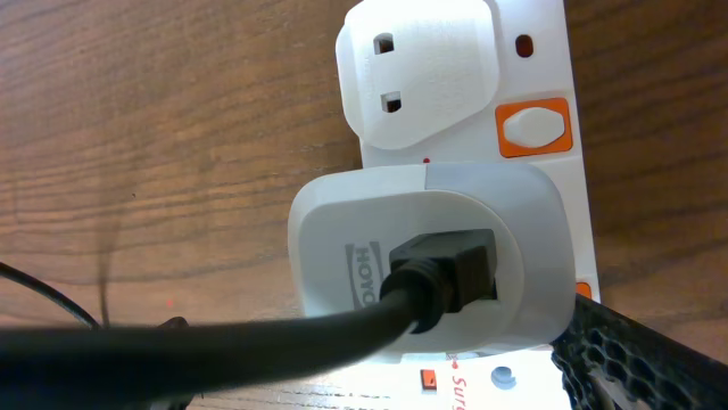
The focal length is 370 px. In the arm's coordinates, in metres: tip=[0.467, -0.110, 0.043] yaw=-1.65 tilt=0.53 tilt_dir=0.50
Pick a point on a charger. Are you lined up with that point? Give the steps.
Charger: at (284, 341)
Spot straight below the gripper: (401, 293)
Error right in the image ≈ 0.013 m (measured in the arm's xy plane; from this camera angle, the point appears left of the landing spot)
Error up in the image ≈ 0.022 m (measured in the arm's xy plane; from this camera angle, the point appears below the landing spot)
Image right, in the arm's axes = (cos(yaw), sin(yaw)) = (cos(-1.65), sin(-1.65)) = (-0.079, -0.997)
Image up, in the arm's axes = (-sin(yaw), cos(yaw)) = (0.997, -0.079)
Move = error right × image right + error up × image up = 0.013 × (-0.079, -0.997) + 0.022 × (0.997, -0.079) = (0.021, -0.015) m
Goal = tip + move = (0.467, -0.110) + (0.021, -0.015) = (0.488, -0.125) m
Distance to move = √(0.021² + (-0.015)²) = 0.026 m
Lined up (within 0.02 m)? 0.026 ≥ 0.02, so no
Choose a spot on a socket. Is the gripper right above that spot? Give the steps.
Socket: at (578, 216)
Spot straight below the gripper: (401, 293)
Error right in the image ≈ 0.058 m
Error up in the image ≈ 0.032 m
Image right, in the arm's axes = (cos(yaw), sin(yaw)) = (cos(-1.65), sin(-1.65)) = (-0.079, -0.997)
Image up, in the arm's axes = (-sin(yaw), cos(yaw)) = (0.997, -0.079)
Move = error right × image right + error up × image up = 0.058 × (-0.079, -0.997) + 0.032 × (0.997, -0.079) = (0.027, -0.060) m
Goal = tip + move = (0.467, -0.110) + (0.027, -0.060) = (0.494, -0.170) m
Distance to move = √(0.027² + (-0.060)²) = 0.066 m
Lined up (within 0.02 m)? 0.066 ≥ 0.02, so no
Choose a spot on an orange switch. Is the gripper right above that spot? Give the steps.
Orange switch: at (535, 129)
Spot straight below the gripper: (401, 293)
Error right in the image ≈ 0.045 m
Error up in the image ≈ 0.057 m
Image right, in the arm's axes = (cos(yaw), sin(yaw)) = (cos(-1.65), sin(-1.65)) = (-0.079, -0.997)
Image up, in the arm's axes = (-sin(yaw), cos(yaw)) = (0.997, -0.079)
Move = error right × image right + error up × image up = 0.045 × (-0.079, -0.997) + 0.057 × (0.997, -0.079) = (0.053, -0.049) m
Goal = tip + move = (0.467, -0.110) + (0.053, -0.049) = (0.520, -0.159) m
Distance to move = √(0.053² + (-0.049)²) = 0.072 m
Lined up (within 0.02 m)? 0.072 ≥ 0.02, so no
